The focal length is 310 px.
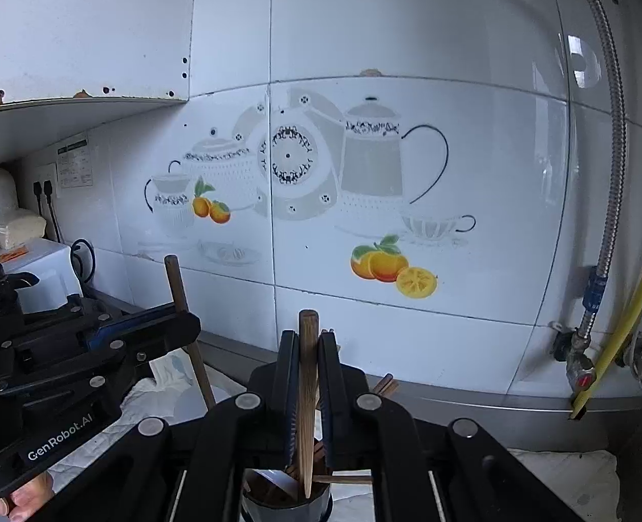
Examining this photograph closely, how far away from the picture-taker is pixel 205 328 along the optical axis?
0.472 m

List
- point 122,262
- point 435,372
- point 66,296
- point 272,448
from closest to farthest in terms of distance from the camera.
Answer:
point 272,448, point 435,372, point 66,296, point 122,262

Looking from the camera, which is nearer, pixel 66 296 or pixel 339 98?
pixel 339 98

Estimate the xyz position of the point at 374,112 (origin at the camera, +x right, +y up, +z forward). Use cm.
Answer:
(5.5, 14.8, 28.5)

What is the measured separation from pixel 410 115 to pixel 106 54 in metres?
0.320

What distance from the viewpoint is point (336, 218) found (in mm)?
338

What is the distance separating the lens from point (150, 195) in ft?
1.378

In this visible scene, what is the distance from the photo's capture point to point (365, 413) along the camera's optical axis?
70mm

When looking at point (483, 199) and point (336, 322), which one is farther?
point (336, 322)

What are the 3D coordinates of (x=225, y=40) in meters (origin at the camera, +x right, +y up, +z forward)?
(-0.114, 0.272, 0.302)

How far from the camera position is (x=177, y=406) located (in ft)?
1.431

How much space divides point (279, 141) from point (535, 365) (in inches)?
16.17

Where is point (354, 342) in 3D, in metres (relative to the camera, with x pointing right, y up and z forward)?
(0.043, -0.102, 0.384)

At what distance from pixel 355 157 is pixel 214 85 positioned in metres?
0.202

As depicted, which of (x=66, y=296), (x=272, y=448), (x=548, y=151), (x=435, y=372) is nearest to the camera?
(x=272, y=448)

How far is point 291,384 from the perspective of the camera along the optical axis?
87mm

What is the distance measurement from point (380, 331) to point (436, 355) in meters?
0.077

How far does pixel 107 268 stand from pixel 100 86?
0.429 meters

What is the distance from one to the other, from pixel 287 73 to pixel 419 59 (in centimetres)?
14.2

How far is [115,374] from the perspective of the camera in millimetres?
100

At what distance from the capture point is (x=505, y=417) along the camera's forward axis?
0.313 meters

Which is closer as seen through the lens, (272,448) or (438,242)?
(272,448)

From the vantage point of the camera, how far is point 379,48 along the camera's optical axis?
0.258m
